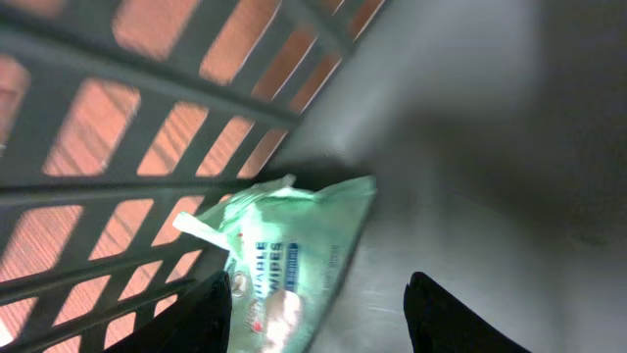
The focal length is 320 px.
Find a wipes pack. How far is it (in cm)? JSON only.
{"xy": [284, 245], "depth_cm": 12.0}
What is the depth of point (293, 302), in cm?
12.0
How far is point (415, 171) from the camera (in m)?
0.133
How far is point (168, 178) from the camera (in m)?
0.106
